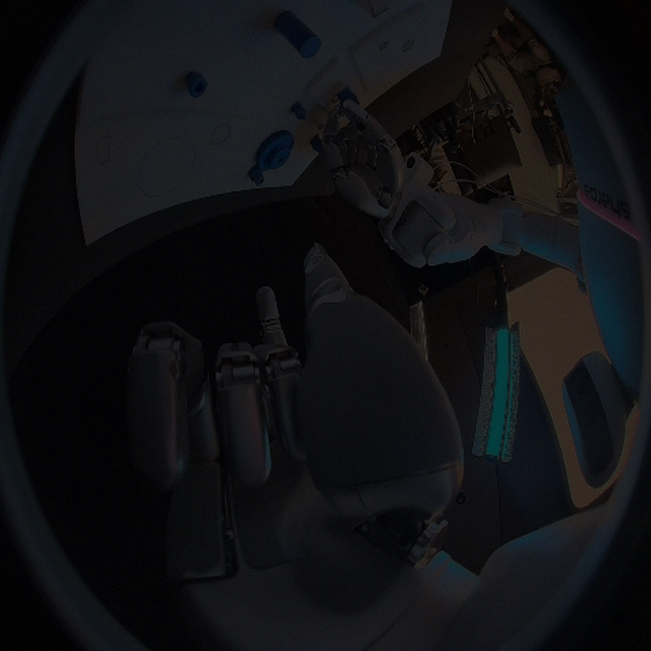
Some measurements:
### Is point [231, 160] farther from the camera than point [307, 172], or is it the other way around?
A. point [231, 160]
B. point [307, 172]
B

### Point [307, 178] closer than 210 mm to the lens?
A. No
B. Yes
A

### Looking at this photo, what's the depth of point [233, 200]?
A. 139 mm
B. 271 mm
B

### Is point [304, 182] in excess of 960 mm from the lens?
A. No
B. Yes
A

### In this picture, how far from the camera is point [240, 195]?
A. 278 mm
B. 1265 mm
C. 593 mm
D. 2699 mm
A

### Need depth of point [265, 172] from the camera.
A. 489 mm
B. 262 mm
B

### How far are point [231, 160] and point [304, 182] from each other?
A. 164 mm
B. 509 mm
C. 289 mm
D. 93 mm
C

